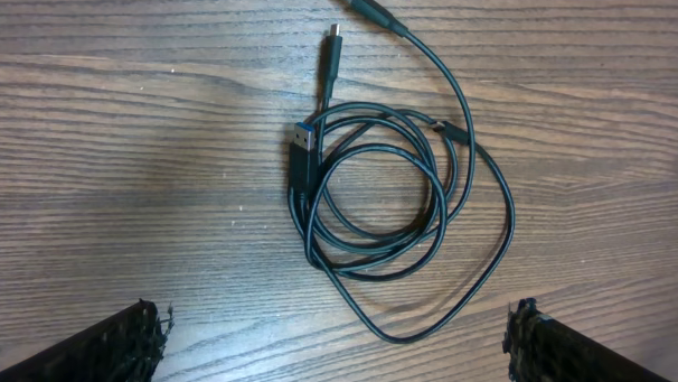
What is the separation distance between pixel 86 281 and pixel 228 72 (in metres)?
0.151

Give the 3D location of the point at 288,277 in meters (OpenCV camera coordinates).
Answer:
(-0.034, 0.058, 0.246)

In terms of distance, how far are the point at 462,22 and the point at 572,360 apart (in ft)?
0.728

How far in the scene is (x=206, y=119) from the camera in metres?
0.212

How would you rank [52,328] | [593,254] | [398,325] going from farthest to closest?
[593,254] > [398,325] > [52,328]

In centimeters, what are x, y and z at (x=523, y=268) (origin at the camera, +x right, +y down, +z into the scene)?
(15.0, 6.3, 29.4)

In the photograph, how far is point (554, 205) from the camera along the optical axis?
0.944ft

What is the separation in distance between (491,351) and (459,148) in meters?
0.179

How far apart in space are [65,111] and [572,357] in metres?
0.242

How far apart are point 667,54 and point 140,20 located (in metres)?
0.375

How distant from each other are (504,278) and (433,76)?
0.559 feet

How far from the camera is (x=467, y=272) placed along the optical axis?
0.282m

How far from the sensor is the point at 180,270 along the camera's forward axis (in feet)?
0.747

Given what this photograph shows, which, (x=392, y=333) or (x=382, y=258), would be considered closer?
(x=382, y=258)

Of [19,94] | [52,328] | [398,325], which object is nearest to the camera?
[19,94]

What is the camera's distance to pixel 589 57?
10.48 inches

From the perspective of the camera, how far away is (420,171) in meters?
0.253

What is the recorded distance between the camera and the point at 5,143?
19.1 centimetres

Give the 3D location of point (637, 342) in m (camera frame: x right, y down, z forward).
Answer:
(0.291, 0.147, 0.347)

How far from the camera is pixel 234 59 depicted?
0.209 meters

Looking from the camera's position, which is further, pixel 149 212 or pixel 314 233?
pixel 314 233

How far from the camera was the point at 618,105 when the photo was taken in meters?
0.282

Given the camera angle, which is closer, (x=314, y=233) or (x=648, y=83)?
(x=314, y=233)
